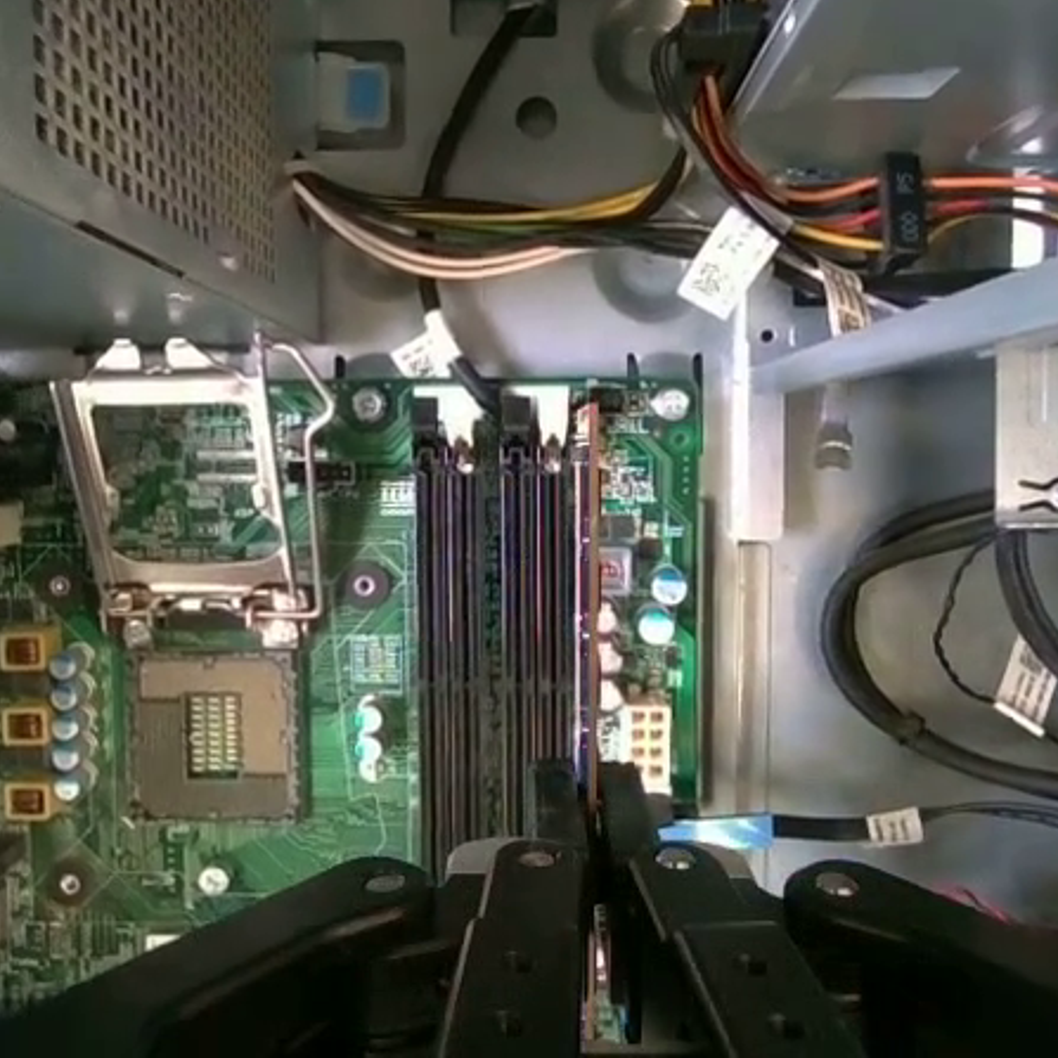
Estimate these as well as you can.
What does the processor socket measure across (centimetres)? No need to be exact. Answer: 4 cm
What's the depth of the processor socket in this frame (centimetres)? No need to be exact. Answer: 23 cm
